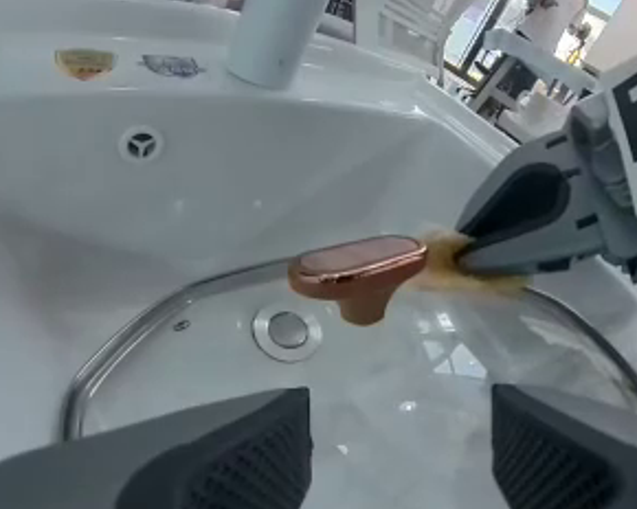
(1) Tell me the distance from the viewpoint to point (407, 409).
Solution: The depth is 10.7 inches.
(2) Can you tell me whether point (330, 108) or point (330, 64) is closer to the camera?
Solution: Point (330, 108) is nearer the lens.
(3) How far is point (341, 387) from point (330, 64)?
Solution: 12.2 inches
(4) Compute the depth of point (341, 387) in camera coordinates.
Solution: 10.9 inches from the camera.
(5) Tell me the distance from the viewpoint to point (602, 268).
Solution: Depth: 9.1 inches.
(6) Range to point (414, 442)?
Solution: That's 9.9 inches.
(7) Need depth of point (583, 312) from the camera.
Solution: I'd say 9.8 inches.
